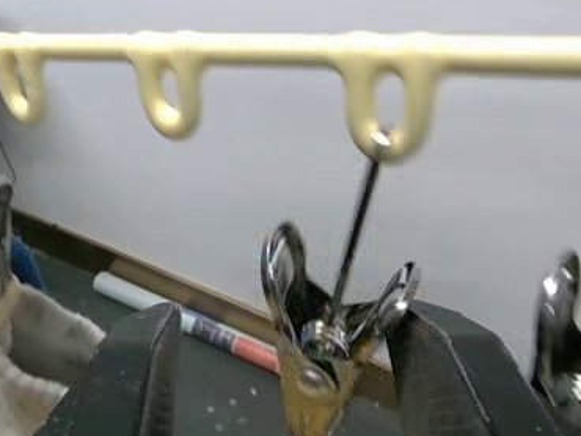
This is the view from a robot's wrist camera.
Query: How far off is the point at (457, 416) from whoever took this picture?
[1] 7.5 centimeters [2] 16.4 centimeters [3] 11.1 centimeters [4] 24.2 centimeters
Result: 1
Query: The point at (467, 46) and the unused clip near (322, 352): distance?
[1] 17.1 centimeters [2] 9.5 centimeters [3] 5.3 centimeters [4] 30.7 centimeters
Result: 3
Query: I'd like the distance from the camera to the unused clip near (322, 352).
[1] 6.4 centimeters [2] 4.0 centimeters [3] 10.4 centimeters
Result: 3
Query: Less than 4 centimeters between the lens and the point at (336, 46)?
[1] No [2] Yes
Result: 1
